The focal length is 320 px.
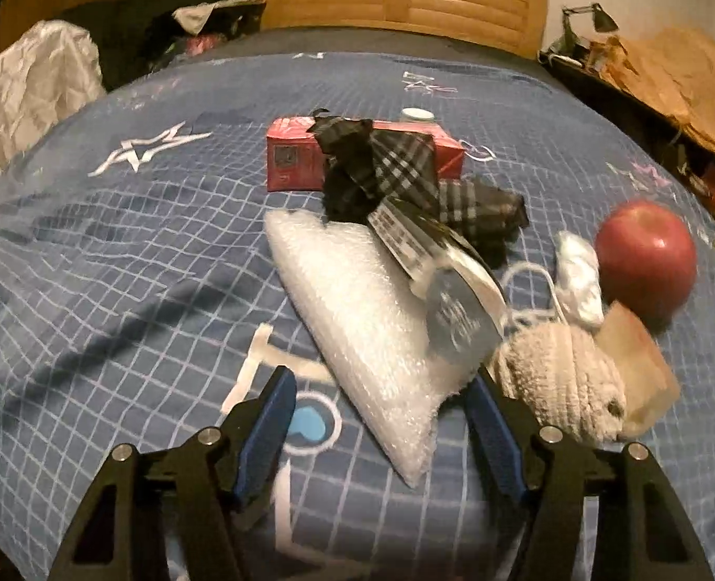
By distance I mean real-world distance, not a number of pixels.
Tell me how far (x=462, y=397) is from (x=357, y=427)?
4.1cm

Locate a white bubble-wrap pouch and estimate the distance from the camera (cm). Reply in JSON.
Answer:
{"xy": [358, 315], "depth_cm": 10.5}

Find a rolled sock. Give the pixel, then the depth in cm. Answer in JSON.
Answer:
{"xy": [562, 383], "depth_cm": 8.6}

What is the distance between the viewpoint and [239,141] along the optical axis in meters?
0.263

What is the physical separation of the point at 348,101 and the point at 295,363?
35.8cm

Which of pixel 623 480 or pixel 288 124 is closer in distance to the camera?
pixel 623 480

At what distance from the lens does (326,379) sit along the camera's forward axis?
11.6 centimetres

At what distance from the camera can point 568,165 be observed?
278mm

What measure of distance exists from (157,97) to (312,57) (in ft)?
1.230

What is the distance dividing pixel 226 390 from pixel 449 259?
92 mm

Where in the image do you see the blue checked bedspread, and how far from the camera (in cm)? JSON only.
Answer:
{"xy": [117, 273], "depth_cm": 14.4}

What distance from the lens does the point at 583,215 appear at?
20.9 cm

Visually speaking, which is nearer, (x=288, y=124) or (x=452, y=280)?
(x=452, y=280)

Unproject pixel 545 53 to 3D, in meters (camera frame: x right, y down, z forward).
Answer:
(0.897, -1.184, 1.048)

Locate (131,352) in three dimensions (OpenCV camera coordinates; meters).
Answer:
(-0.102, 0.027, 0.115)

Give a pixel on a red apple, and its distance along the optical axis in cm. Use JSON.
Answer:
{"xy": [646, 257], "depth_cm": 11.8}

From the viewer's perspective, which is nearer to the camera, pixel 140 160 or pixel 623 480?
pixel 623 480

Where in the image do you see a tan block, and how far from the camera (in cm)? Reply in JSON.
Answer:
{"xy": [635, 362], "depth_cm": 9.4}

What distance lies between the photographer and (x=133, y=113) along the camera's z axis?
0.389 metres

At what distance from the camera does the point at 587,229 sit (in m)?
0.196

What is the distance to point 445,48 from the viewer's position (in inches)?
36.05

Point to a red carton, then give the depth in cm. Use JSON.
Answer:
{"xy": [295, 158], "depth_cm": 18.7}

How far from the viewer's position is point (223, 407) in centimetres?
10.5
